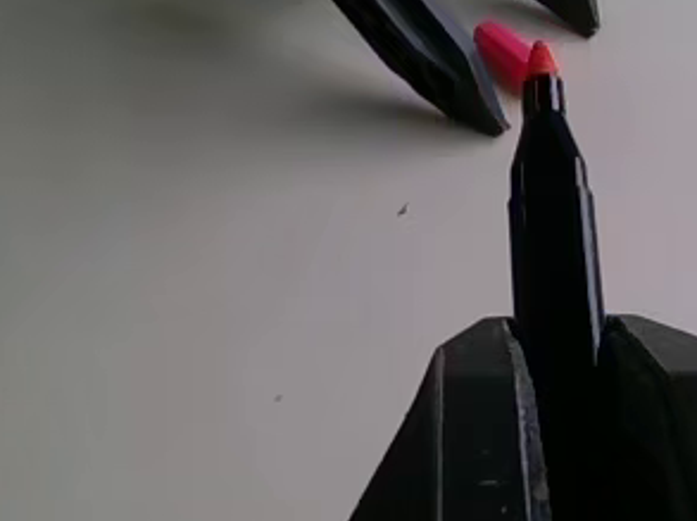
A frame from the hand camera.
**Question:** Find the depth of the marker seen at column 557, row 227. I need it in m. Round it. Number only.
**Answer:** 0.10

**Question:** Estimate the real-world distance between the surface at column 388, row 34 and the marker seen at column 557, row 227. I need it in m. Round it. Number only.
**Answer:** 0.21

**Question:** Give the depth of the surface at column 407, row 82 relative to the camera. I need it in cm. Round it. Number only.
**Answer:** 30

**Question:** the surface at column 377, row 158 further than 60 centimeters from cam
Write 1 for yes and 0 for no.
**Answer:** 0

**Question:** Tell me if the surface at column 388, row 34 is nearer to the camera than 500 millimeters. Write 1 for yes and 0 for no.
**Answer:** 1

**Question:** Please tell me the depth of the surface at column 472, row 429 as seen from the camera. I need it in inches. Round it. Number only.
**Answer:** 3

